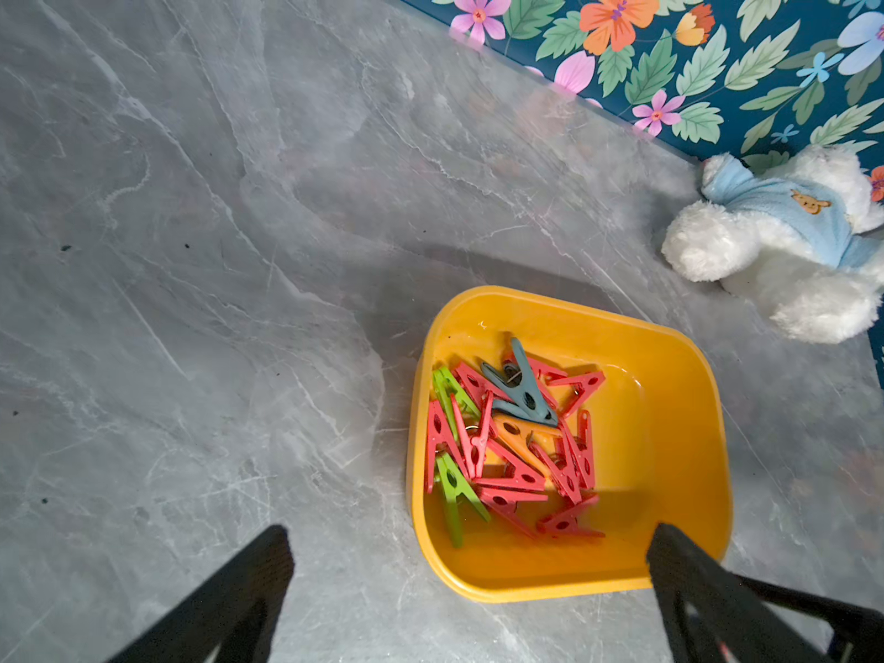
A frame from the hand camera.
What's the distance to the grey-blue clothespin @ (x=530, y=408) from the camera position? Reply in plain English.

I'd estimate 27.6 cm.

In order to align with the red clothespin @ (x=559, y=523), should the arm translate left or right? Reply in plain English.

Right.

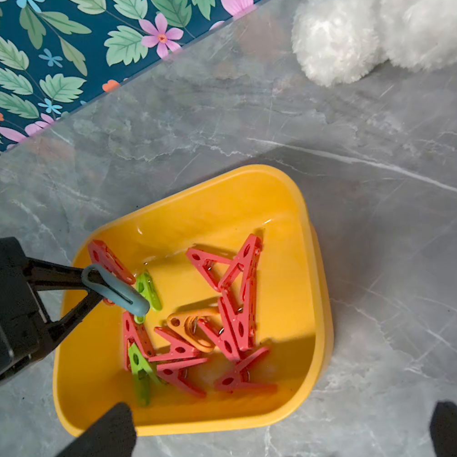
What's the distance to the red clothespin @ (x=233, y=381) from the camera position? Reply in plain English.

I'd estimate 24.9 cm.

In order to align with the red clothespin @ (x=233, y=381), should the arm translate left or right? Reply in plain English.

Left.

